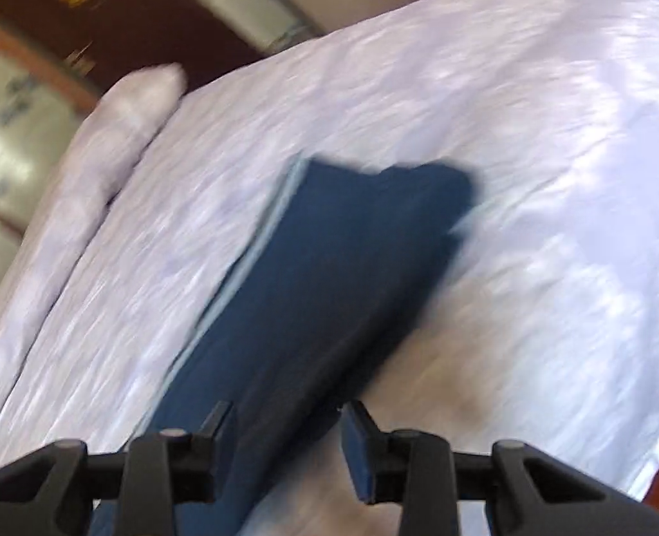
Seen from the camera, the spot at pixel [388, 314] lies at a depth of 0.186 m.
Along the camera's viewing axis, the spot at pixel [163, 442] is 0.085 m out.
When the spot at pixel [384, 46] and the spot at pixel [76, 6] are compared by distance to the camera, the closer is the spot at pixel [384, 46].
